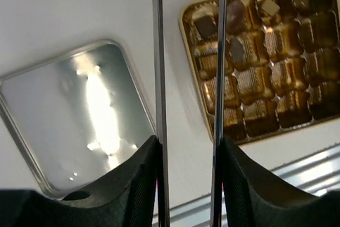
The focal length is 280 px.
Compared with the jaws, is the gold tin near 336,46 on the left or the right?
right
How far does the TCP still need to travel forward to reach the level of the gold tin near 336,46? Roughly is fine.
184mm
